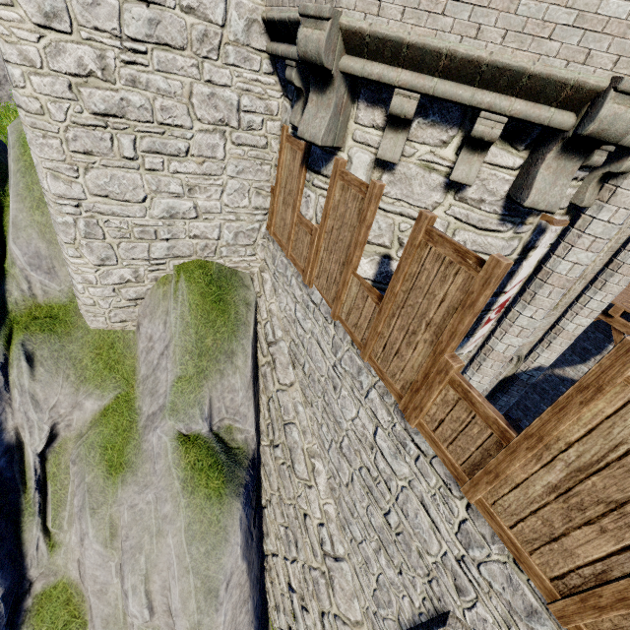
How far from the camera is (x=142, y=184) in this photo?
19.0 ft

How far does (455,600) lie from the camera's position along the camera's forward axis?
146 inches

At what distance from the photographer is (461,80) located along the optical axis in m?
3.68

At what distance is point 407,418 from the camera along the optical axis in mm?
3902

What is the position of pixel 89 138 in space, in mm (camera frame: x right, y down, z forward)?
(-3625, -2835, 5055)

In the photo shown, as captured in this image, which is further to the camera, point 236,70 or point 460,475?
point 236,70

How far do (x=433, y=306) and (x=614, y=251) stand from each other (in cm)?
672

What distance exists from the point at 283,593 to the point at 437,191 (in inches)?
385

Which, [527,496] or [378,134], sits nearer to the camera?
[527,496]

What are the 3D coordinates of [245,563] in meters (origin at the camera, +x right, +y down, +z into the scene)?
(-1.53, 5.48, 6.95)

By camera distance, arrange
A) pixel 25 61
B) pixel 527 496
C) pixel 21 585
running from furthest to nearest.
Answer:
1. pixel 21 585
2. pixel 25 61
3. pixel 527 496

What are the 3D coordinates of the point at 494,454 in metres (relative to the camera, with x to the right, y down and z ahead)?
(1.71, 1.33, 3.00)

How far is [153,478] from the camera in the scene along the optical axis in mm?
6398

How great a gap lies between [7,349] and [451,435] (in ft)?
27.9

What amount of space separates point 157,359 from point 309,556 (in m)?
5.36

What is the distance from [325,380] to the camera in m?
5.86

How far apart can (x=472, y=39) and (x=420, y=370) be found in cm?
361

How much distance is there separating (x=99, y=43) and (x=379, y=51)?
3.95m

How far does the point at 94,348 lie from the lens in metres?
7.25

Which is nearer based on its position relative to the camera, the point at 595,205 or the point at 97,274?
the point at 595,205

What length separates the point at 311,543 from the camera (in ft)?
21.7

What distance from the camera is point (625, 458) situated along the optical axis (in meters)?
2.14

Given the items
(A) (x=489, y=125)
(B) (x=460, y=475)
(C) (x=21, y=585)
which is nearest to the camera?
(B) (x=460, y=475)
